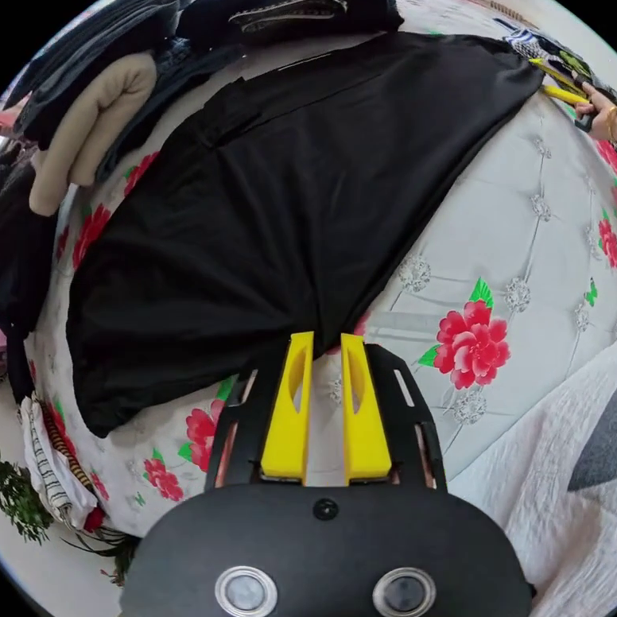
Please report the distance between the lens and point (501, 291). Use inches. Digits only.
6.5

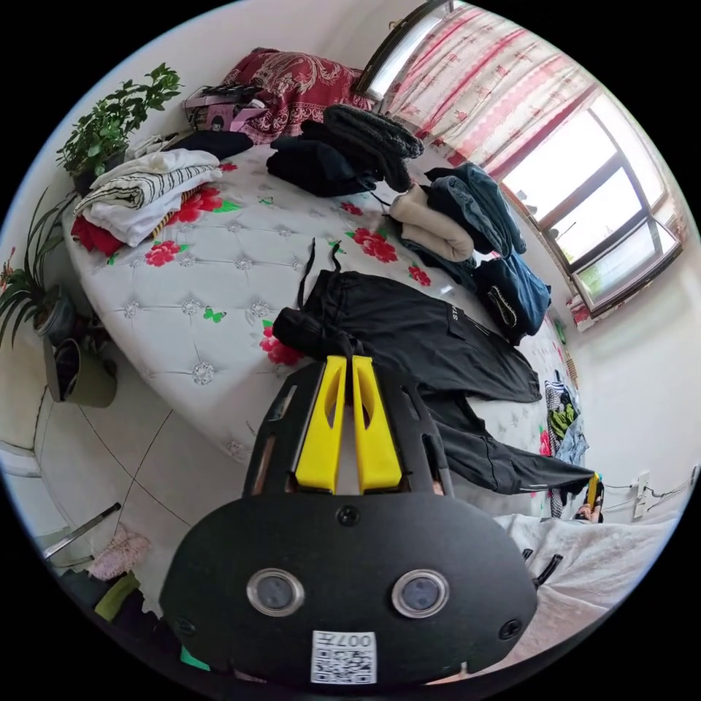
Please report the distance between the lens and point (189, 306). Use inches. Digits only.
10.6

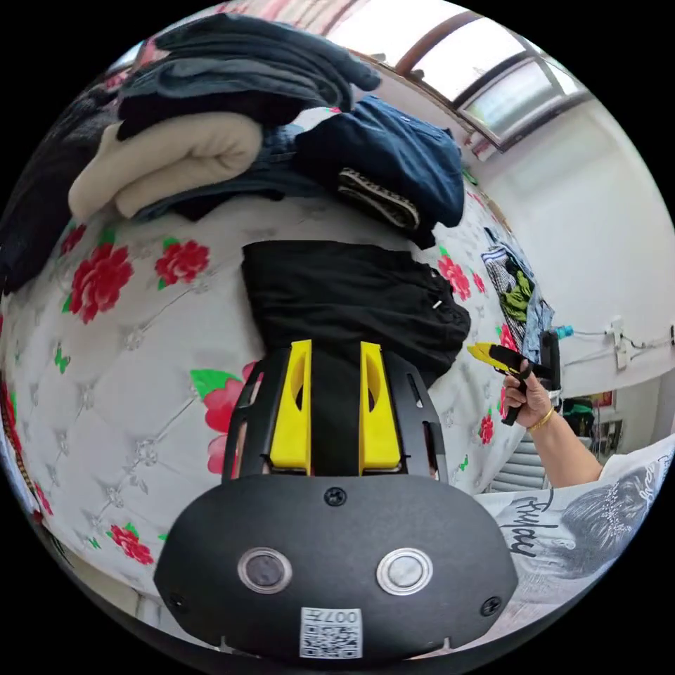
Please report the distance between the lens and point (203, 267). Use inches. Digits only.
8.9

